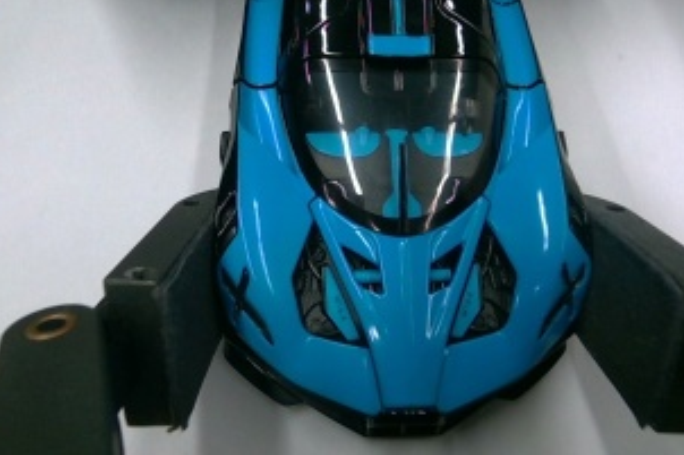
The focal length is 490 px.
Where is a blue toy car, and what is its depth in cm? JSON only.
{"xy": [402, 225], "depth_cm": 7.5}
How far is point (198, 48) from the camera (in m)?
0.13
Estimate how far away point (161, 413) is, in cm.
6.5
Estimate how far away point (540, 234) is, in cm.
7.7
